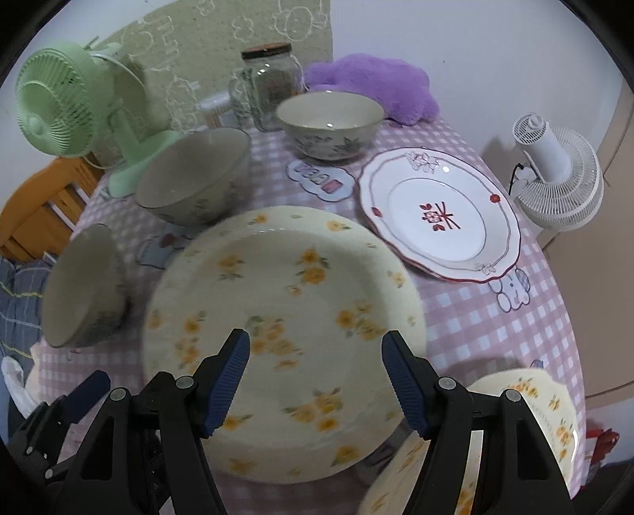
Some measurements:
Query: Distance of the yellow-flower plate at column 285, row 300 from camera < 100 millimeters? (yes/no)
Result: No.
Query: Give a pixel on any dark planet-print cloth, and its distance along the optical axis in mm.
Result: I'd need a view that shows the dark planet-print cloth, and this one doesn't.
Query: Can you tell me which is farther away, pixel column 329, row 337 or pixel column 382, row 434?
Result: Pixel column 329, row 337.
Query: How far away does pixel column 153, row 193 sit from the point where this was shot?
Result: About 202 millimeters.
